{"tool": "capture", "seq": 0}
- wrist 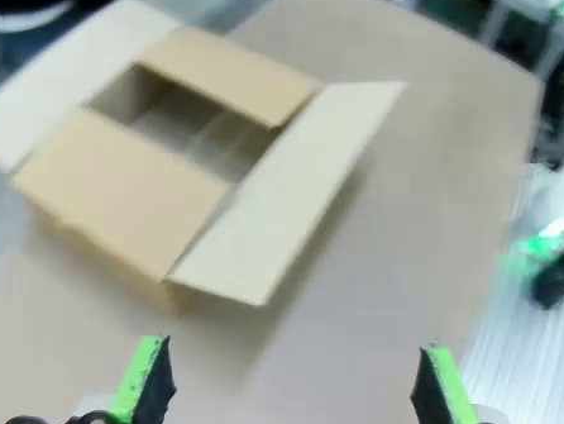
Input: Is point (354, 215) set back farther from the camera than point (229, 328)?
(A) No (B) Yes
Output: (B) Yes
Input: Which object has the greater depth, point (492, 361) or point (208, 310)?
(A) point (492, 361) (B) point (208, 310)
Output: (A) point (492, 361)
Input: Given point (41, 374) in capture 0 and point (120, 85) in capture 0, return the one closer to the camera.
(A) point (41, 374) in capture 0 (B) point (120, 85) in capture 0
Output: (A) point (41, 374) in capture 0
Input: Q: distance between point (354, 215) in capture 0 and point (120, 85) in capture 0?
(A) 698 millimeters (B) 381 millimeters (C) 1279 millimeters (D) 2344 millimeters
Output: (B) 381 millimeters
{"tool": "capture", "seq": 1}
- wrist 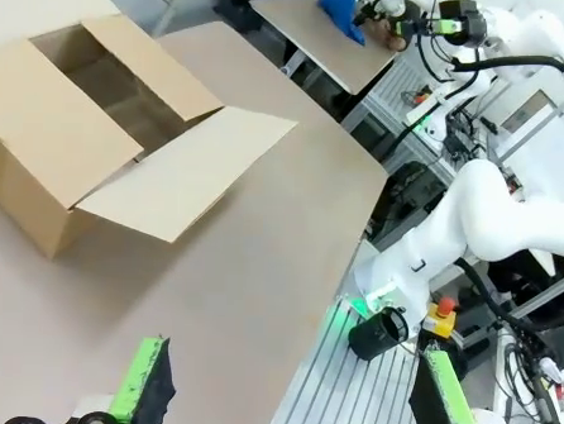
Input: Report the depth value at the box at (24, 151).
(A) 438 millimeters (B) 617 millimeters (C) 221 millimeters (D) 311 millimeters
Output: (A) 438 millimeters
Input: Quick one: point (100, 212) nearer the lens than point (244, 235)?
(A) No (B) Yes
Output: (B) Yes
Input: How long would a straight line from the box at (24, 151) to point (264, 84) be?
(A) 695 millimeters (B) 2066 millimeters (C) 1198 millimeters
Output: (A) 695 millimeters
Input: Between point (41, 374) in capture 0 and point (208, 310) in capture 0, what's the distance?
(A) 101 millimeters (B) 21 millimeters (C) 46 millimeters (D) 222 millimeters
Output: (D) 222 millimeters
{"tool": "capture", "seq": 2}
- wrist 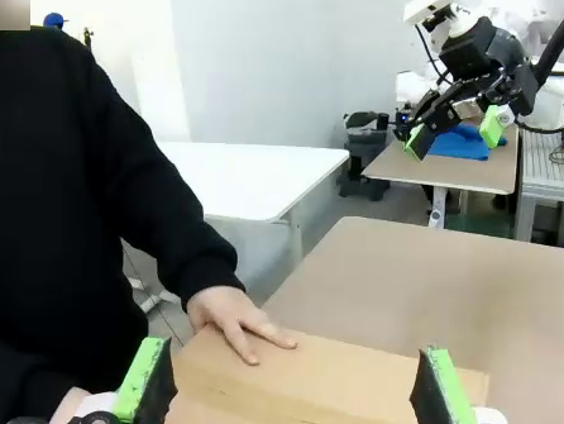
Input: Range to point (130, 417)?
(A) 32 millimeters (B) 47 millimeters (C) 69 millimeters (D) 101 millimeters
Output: (D) 101 millimeters
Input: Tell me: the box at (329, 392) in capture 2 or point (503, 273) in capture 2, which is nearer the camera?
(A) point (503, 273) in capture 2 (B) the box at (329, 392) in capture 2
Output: (B) the box at (329, 392) in capture 2
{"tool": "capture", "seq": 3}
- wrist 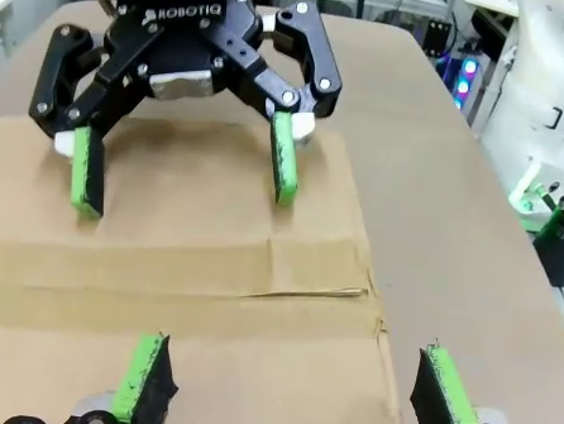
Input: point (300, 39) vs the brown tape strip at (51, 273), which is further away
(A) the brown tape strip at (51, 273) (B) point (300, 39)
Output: (B) point (300, 39)
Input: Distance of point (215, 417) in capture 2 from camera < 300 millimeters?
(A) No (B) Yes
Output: (A) No
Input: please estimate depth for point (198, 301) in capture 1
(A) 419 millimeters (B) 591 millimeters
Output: (B) 591 millimeters
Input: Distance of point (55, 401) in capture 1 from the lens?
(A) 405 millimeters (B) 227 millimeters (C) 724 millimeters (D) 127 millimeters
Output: (A) 405 millimeters
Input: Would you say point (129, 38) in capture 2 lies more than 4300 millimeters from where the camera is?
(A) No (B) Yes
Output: (A) No
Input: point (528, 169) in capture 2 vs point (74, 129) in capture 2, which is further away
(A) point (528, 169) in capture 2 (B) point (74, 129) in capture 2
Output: (A) point (528, 169) in capture 2
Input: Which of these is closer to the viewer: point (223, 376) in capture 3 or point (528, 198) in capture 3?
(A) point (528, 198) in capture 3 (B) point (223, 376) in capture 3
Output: (B) point (223, 376) in capture 3
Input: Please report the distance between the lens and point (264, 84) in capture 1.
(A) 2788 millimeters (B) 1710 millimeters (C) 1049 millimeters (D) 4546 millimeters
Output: (C) 1049 millimeters
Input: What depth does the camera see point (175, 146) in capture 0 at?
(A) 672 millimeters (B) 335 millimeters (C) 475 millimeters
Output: (A) 672 millimeters
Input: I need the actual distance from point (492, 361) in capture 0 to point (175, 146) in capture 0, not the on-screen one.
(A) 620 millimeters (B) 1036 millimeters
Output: (A) 620 millimeters
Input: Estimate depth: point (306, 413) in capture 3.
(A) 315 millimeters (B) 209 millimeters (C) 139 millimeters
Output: (C) 139 millimeters
